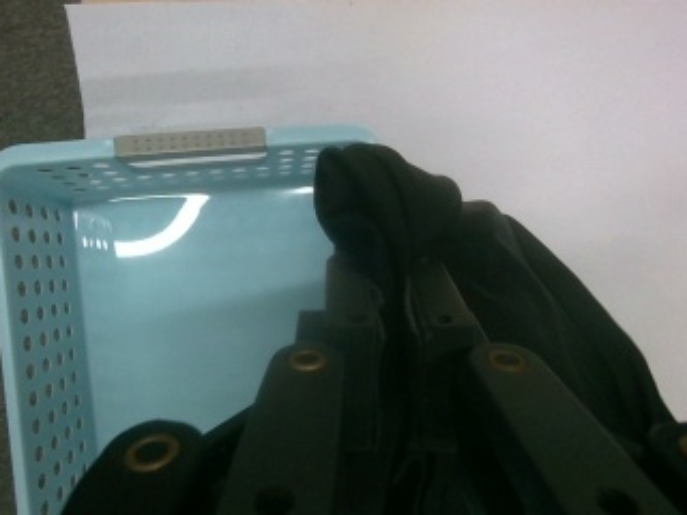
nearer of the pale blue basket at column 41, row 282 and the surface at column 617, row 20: the pale blue basket at column 41, row 282
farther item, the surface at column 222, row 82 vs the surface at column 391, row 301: the surface at column 222, row 82
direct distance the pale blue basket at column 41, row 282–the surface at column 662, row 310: 46.8 centimetres
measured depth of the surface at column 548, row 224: 38.0 centimetres
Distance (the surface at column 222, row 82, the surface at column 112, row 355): 20.5 centimetres
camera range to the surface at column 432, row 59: 36.0 centimetres
